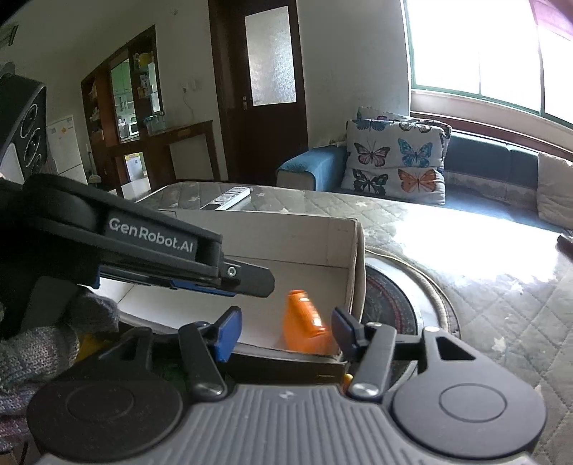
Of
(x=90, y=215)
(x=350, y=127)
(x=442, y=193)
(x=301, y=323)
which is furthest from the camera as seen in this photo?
(x=350, y=127)

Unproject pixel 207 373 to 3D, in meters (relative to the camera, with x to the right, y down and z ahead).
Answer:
(-0.020, 0.033, 0.062)

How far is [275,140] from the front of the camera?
89.19 inches

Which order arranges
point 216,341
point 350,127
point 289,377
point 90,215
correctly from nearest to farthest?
point 90,215 < point 216,341 < point 289,377 < point 350,127

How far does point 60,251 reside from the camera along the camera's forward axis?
68 millimetres

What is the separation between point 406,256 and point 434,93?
88.00 inches

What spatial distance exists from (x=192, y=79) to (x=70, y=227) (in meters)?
2.743

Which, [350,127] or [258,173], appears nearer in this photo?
[350,127]

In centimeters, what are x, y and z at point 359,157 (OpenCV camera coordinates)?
(42.8, -52.2, 146.6)

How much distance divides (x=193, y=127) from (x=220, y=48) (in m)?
0.794

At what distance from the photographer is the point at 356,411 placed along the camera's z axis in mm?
47

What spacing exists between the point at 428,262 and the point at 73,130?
4514mm

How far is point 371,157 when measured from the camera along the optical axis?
1.424 meters

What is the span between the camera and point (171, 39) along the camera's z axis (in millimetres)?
1929

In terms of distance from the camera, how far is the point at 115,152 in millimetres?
2074

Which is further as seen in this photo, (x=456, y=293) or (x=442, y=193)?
(x=442, y=193)

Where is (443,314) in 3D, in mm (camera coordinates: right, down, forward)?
(167, 72, 240)

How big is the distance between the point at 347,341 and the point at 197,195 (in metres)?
0.599

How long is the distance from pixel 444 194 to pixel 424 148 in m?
0.280

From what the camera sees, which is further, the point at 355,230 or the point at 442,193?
the point at 442,193

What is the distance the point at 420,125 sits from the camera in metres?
1.280

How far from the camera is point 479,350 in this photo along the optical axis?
0.625 ft

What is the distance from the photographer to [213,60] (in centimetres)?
192.3
